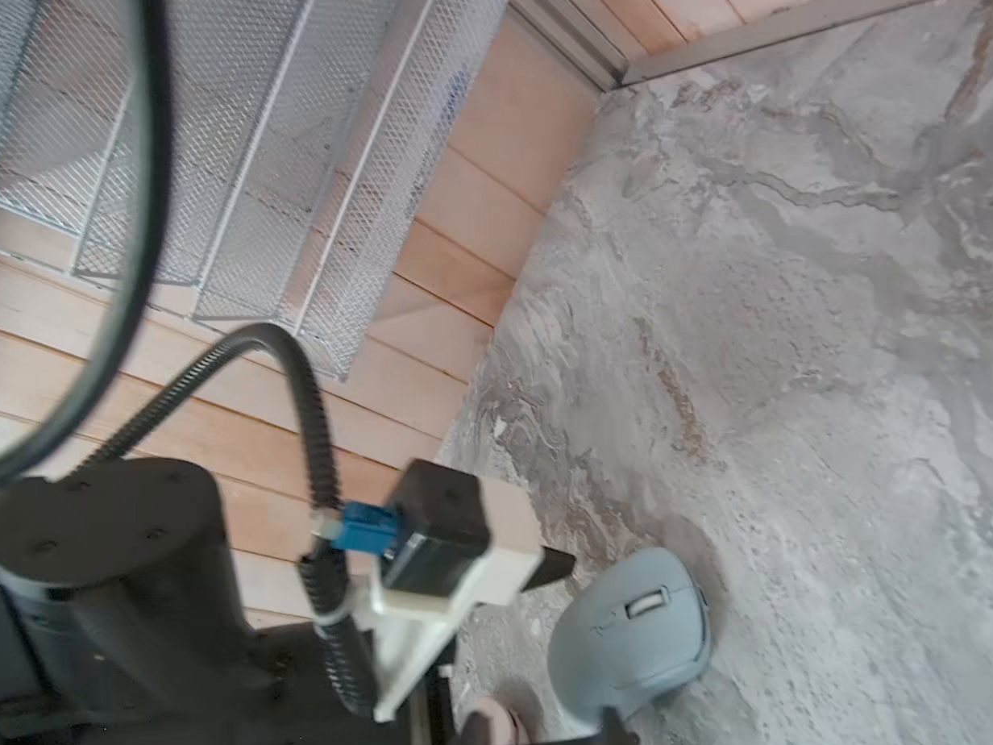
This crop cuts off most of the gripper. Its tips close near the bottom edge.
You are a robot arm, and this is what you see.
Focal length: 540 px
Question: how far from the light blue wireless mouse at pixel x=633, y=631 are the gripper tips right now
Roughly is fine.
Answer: My estimate: 186 millimeters.

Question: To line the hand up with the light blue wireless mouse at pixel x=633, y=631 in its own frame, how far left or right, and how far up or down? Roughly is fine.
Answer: Move the gripper 42 millimeters right and 117 millimeters down.

